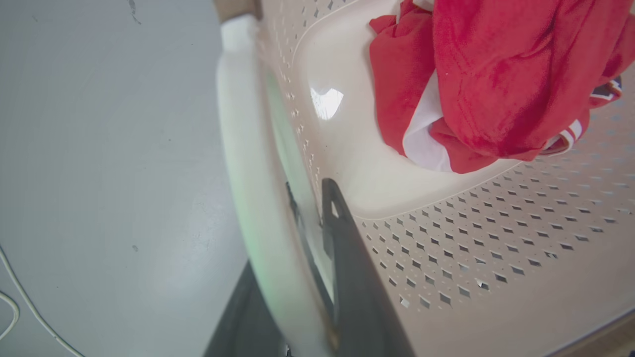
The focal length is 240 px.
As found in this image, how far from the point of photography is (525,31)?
16.9cm
